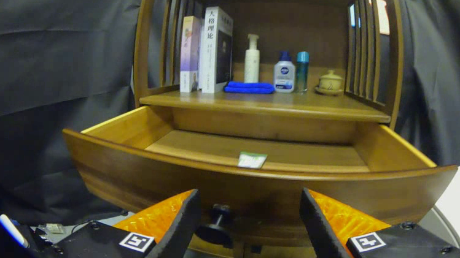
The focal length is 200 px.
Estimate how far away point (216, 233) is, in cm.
15.5
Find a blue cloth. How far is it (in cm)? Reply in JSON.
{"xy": [251, 88], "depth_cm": 53.6}
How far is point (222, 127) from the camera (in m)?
0.498
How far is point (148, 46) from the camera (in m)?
0.399
